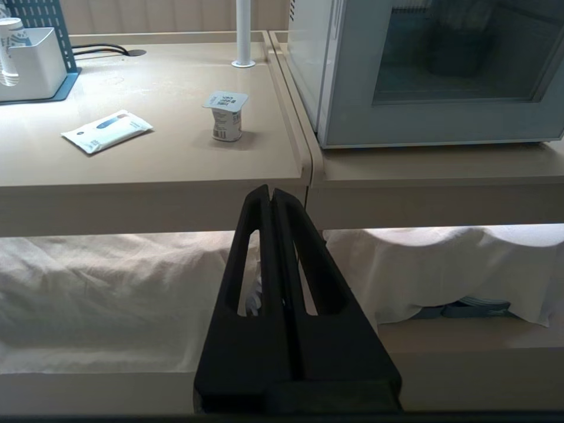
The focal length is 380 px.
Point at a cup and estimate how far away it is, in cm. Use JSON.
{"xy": [8, 30], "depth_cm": 69.4}
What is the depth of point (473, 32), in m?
0.651
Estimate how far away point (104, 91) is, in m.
0.801
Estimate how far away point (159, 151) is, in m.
0.606
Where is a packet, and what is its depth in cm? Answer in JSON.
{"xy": [115, 128], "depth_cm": 65.4}
